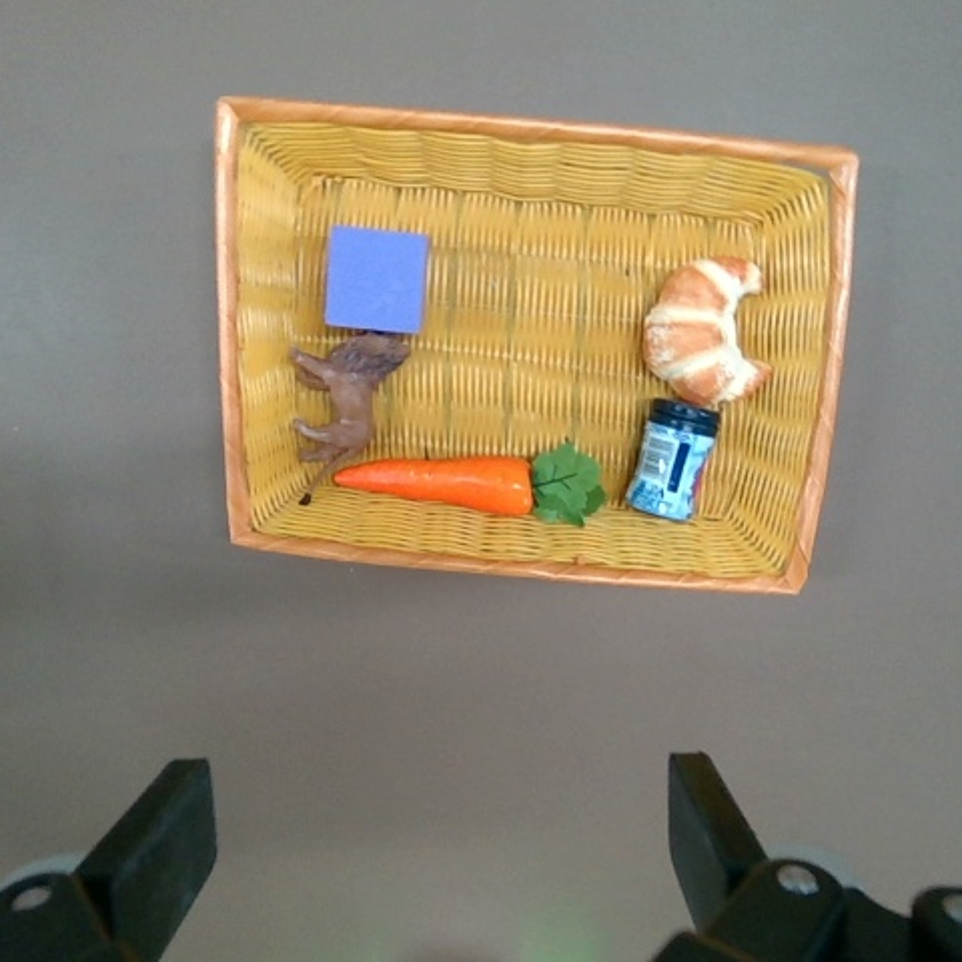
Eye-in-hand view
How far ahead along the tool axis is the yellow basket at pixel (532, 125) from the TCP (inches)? 12.8 inches
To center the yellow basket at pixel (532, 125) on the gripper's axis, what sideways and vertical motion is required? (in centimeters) right: 3.5 centimeters, up: 23.7 centimeters
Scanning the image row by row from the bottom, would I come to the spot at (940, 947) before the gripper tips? yes
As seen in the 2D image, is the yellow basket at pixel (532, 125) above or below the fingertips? above
